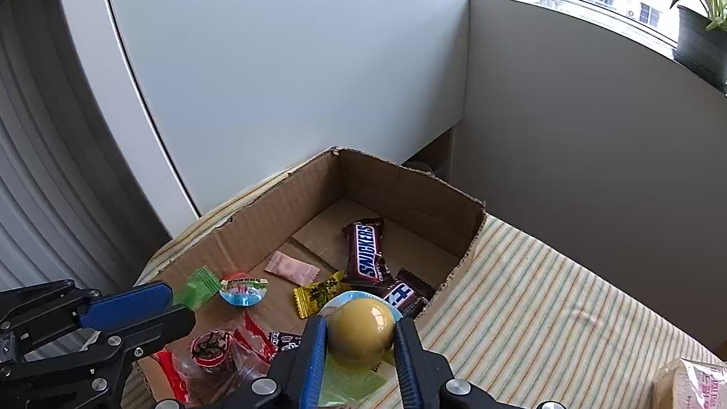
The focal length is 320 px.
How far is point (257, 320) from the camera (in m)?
0.25
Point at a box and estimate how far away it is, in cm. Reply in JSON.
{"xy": [431, 222], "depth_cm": 28.3}
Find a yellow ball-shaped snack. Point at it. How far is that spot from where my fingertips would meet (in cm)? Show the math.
Where the fingertips would meet: at (359, 333), depth ≈ 12.9 cm
Yellow ball-shaped snack: at (361, 330), depth ≈ 11.2 cm
Forward = object depth − fingertip depth = 11.2 − 12.9 = -1.7 cm
Right of the fingertips ≈ 0.1 cm
Down from the fingertips ≈ -0.6 cm
Straight-line distance = √(forward² + right² + down²) = √((-1.7)² + 0.1² + (-0.6)²) = 1.8 cm
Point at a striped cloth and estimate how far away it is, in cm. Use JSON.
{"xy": [532, 327], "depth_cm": 22.7}
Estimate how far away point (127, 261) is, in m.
0.40
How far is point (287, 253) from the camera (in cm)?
30.0
